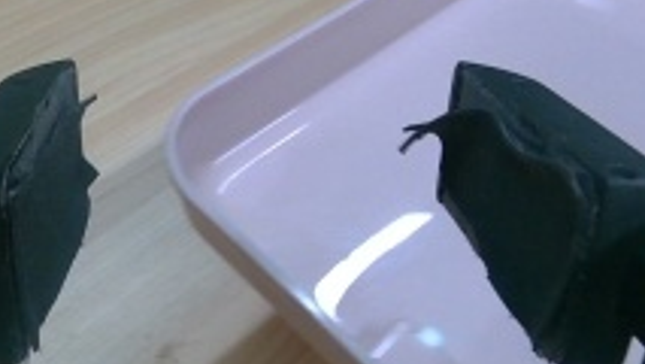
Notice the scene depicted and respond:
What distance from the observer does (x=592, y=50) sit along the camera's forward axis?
25.7 centimetres

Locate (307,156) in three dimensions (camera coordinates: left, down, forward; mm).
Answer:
(5, -8, 208)

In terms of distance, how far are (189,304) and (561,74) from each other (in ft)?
0.523

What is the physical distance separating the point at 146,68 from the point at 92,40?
3.2 centimetres

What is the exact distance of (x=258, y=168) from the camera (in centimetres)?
20.2

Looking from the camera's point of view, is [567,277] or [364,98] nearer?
[567,277]

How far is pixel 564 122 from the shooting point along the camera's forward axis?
0.092 m

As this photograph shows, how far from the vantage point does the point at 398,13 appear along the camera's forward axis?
226mm

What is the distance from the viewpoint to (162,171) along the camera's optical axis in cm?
27.3

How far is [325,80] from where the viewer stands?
0.710ft

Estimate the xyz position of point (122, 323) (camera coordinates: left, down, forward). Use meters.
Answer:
(0.073, 0.051, 0.236)

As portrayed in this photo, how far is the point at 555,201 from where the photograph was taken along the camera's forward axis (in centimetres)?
8.5

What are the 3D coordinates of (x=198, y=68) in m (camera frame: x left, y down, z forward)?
(0.060, -0.055, 0.309)

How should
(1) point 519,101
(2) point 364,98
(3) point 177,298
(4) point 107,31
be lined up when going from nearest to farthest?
(1) point 519,101, (2) point 364,98, (3) point 177,298, (4) point 107,31

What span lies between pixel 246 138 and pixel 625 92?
137 millimetres

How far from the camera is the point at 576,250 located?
0.082 meters

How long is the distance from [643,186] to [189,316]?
19.1 centimetres

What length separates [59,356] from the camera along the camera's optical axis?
8.80 inches

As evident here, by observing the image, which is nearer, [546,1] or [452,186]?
[452,186]

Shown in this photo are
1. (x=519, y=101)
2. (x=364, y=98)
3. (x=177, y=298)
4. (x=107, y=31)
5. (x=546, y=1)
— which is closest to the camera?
(x=519, y=101)

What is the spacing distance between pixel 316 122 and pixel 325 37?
0.094 feet

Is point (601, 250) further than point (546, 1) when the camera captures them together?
No
